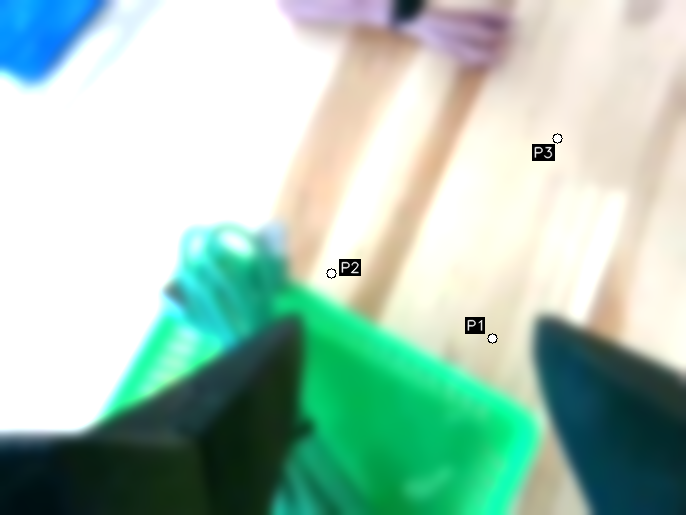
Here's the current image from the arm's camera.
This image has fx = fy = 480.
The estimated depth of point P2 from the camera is 0.248 meters.
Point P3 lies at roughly 0.238 meters from the camera.
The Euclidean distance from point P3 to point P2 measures 0.134 meters.
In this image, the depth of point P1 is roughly 0.218 meters.
